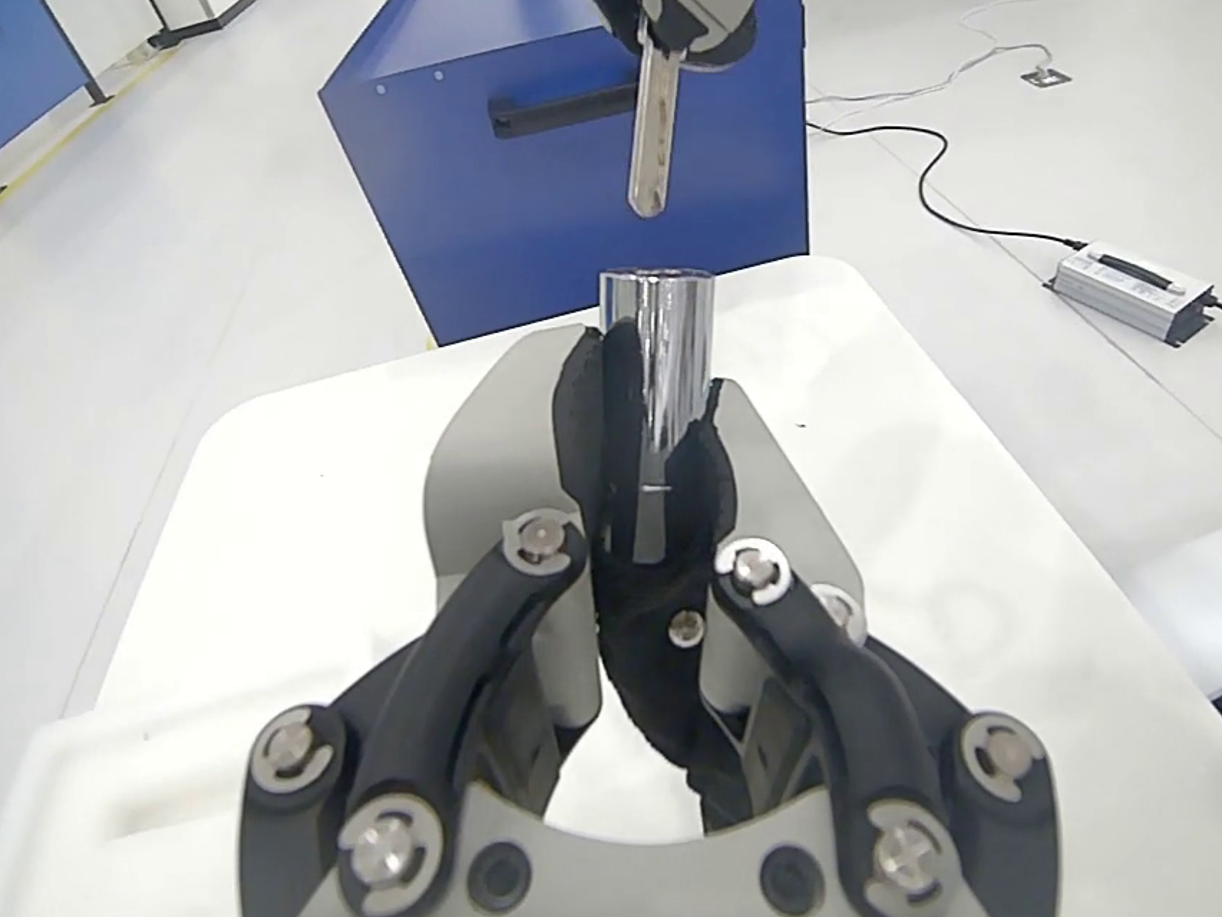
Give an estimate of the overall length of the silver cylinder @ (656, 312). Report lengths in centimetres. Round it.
5
